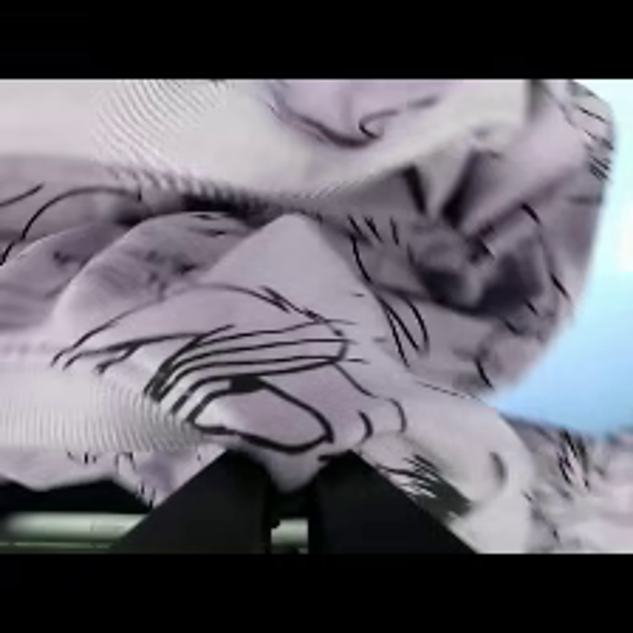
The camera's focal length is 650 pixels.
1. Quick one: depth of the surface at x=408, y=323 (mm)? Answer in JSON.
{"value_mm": 328}
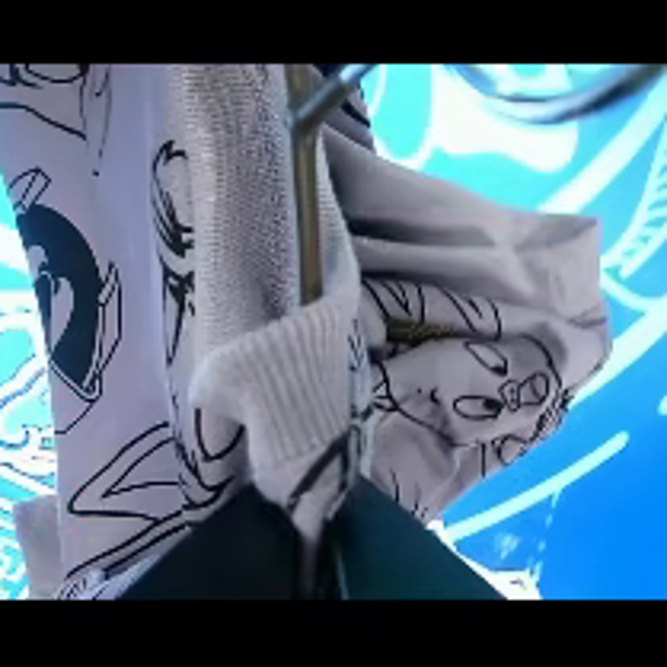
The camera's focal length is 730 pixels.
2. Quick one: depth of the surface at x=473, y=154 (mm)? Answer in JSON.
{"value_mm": 434}
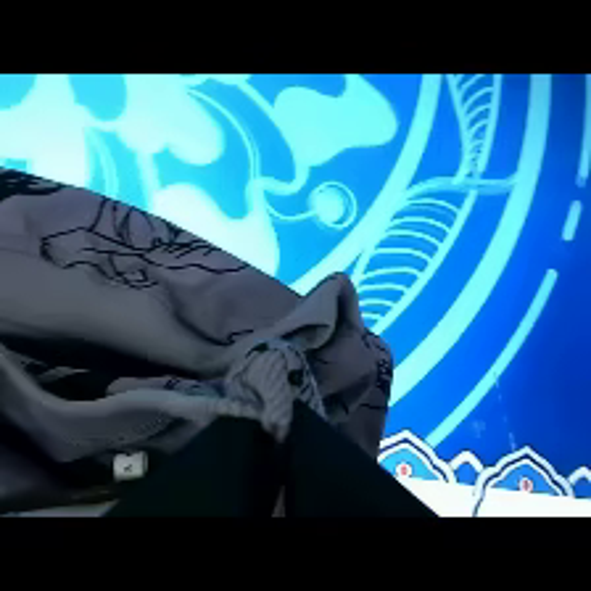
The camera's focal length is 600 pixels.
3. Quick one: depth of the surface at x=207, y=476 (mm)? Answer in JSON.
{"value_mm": 135}
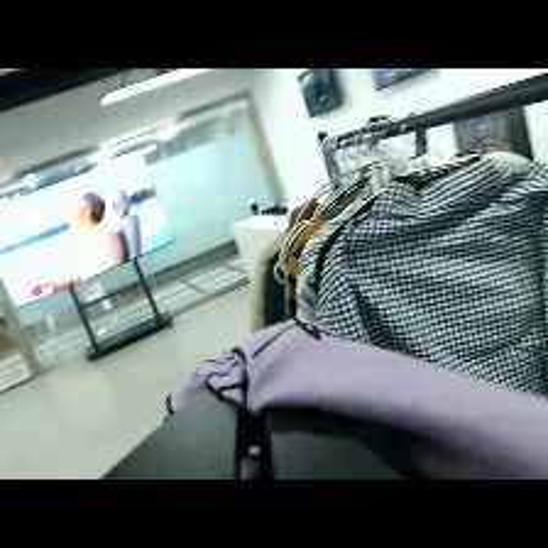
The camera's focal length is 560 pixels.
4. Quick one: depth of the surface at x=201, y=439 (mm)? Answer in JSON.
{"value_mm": 137}
